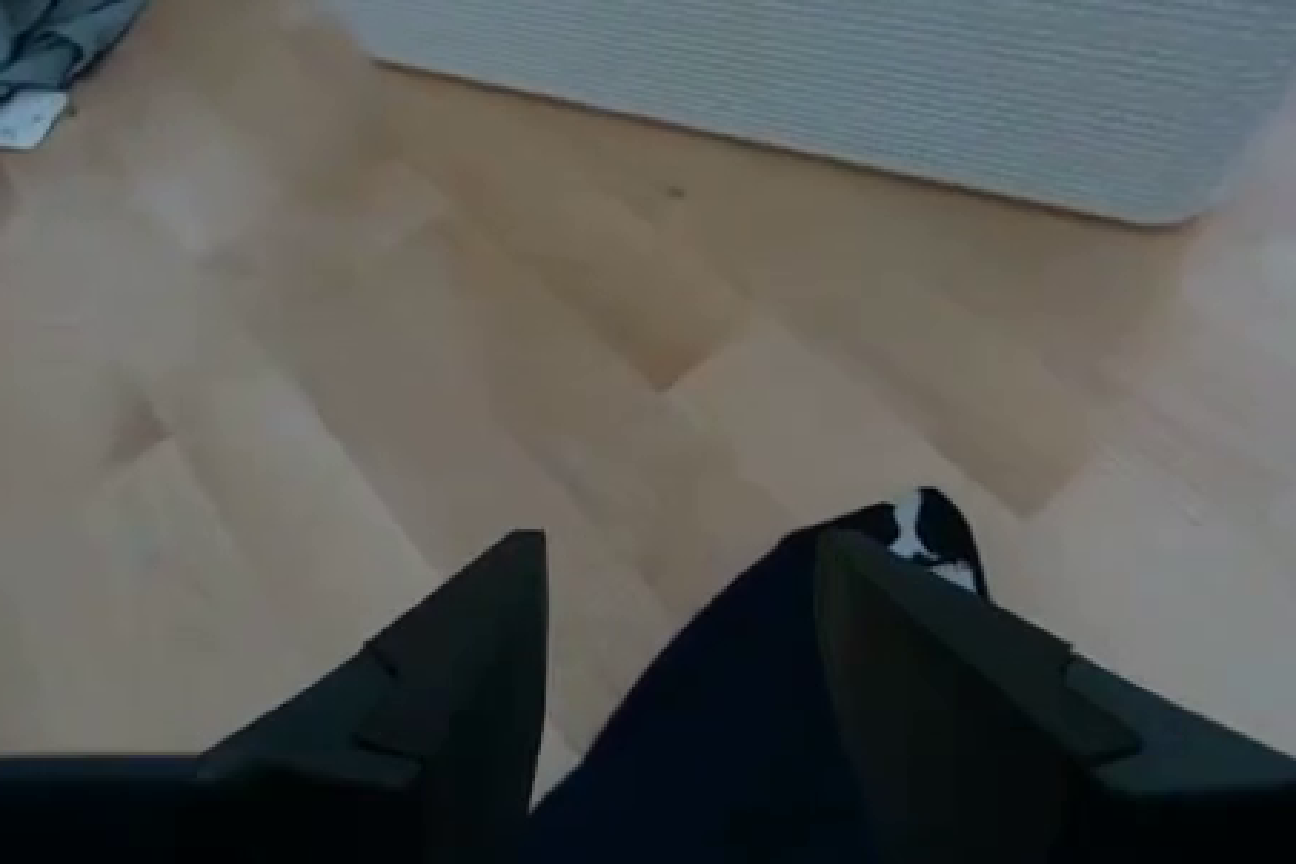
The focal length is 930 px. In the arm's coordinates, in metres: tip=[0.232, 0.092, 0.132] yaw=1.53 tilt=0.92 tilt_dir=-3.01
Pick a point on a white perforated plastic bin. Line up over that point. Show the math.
White perforated plastic bin: pixel (1028, 41)
Going straight down, the gripper lands at: (755, 753)
Offset right in the picture ≈ 0.087 m
Offset up in the picture ≈ 0.167 m
Picture right, in the arm's axes = (cos(yaw), sin(yaw)) = (cos(1.53), sin(1.53)) = (0.041, 0.999)
Picture up, in the arm's axes = (-sin(yaw), cos(yaw)) = (-0.999, 0.041)
Move = offset right × picture right + offset up × picture up = 0.087 × (0.041, 0.999) + 0.167 × (-0.999, 0.041) = (-0.163, 0.094) m
Goal = tip + move = (0.232, 0.092) + (-0.163, 0.094) = (0.069, 0.186) m
Distance to move = √((-0.163)² + 0.094²) = 0.188 m
Lined up before the move (within 0.02 m)? 0.188 ≥ 0.02, so no
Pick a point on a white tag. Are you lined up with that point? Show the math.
White tag: pixel (10, 130)
Going straight down, the gripper lands at: (755, 753)
Offset right in the picture ≈ -0.313 m
Offset up in the picture ≈ 0.280 m
Picture right, in the arm's axes = (cos(yaw), sin(yaw)) = (cos(1.53), sin(1.53)) = (0.041, 0.999)
Picture up, in the arm's axes = (-sin(yaw), cos(yaw)) = (-0.999, 0.041)
Move = offset right × picture right + offset up × picture up = -0.313 × (0.041, 0.999) + 0.280 × (-0.999, 0.041) = (-0.293, -0.301) m
Goal = tip + move = (0.232, 0.092) + (-0.293, -0.301) = (-0.061, -0.209) m
Distance to move = √((-0.293)² + (-0.301)²) = 0.420 m
Lined up (within 0.02 m)? 0.420 ≥ 0.02, so no
